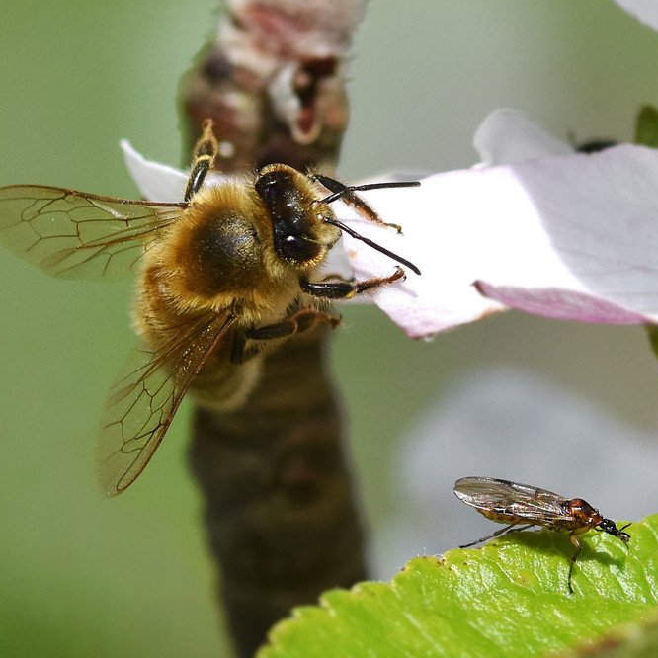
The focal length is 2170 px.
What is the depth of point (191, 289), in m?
0.09
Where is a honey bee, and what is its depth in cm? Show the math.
Location: (192, 282)
Edge pixels: (21, 257), (398, 228)
Apparent size = sqrt((398 - 21)^2 + (257 - 228)^2) = 378 px
True size: about 1.5 cm
Distance = focal length * true size / apparent size = 2170 * 1.5 / 378 = 8.6 cm
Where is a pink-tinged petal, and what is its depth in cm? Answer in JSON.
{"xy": [579, 241], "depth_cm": 7.3}
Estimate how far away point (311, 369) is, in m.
0.09
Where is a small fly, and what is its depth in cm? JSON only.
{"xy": [534, 511], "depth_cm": 7.7}
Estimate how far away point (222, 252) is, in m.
0.09
